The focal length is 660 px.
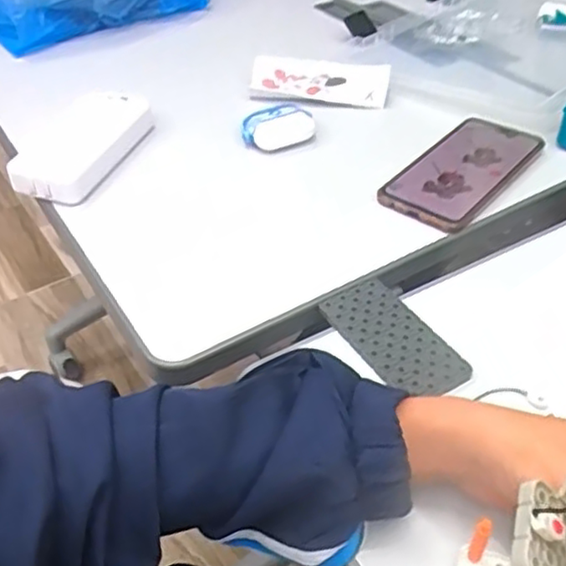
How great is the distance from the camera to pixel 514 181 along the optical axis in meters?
0.56

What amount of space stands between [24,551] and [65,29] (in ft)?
2.23

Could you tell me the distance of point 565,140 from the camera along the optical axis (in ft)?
1.93

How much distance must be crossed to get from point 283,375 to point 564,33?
2.047 ft

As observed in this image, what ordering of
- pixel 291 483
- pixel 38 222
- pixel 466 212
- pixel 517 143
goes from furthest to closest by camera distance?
pixel 38 222 > pixel 517 143 > pixel 466 212 > pixel 291 483

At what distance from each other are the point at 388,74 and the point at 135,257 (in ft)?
1.04

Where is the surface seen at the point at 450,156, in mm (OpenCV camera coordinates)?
(145, -110, 572)

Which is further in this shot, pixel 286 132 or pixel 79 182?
pixel 286 132

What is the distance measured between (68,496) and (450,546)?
190mm

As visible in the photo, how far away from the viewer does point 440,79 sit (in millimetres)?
709

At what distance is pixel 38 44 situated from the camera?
0.78 m

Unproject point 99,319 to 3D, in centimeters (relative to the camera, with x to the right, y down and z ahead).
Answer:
(-33.8, 6.8, 119.3)

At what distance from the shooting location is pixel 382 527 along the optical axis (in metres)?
0.34

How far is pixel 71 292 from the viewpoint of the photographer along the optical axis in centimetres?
135.3

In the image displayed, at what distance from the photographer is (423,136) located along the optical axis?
0.66m

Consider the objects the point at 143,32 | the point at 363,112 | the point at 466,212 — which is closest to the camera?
the point at 466,212

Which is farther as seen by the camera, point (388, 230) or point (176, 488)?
point (388, 230)

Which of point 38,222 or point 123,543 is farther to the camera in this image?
point 38,222

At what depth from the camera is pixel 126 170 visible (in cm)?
59.7

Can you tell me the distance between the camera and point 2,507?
0.973 ft

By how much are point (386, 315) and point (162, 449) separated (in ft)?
0.61

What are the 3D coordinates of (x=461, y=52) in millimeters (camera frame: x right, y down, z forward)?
(201, -261, 742)

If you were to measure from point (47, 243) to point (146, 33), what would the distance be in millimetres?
760
